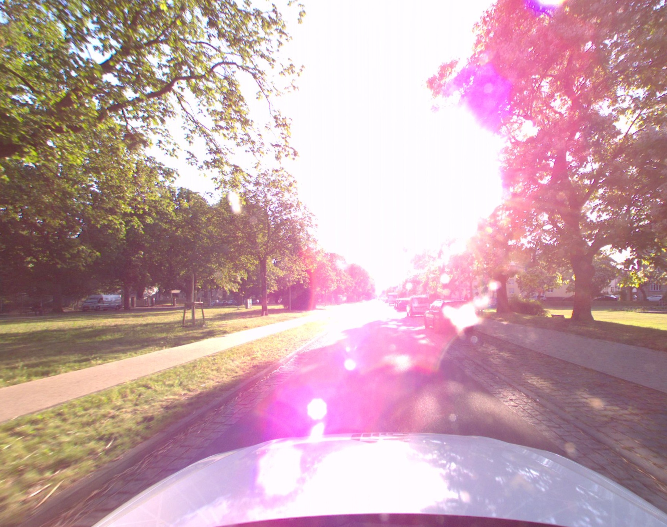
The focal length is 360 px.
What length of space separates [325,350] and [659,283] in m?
80.4

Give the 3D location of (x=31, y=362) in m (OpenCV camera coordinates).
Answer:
(-6.28, 2.10, 8.17)

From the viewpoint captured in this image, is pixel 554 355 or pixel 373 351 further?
pixel 373 351

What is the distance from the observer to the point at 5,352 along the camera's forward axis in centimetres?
998

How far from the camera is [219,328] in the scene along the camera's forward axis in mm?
16825

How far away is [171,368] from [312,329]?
10.2m

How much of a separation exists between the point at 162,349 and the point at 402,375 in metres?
7.32

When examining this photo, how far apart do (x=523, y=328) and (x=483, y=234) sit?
8.40 metres

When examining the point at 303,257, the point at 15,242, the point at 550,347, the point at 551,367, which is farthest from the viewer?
the point at 15,242

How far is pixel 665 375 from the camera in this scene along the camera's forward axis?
5543 millimetres

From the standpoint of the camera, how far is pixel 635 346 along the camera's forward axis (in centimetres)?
853

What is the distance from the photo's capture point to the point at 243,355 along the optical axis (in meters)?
9.74

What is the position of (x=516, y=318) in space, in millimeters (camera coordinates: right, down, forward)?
(10546, 3063, 19111)

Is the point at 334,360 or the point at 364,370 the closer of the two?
the point at 364,370

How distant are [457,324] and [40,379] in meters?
12.8

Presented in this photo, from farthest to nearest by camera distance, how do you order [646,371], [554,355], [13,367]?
[554,355] → [13,367] → [646,371]

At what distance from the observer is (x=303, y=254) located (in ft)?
93.4

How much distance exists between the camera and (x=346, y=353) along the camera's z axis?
10183mm

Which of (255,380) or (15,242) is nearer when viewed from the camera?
(255,380)

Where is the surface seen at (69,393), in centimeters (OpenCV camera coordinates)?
(-395, 198, 577)

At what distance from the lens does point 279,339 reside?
520 inches

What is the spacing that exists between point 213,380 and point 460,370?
5.05m

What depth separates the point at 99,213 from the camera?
1131cm
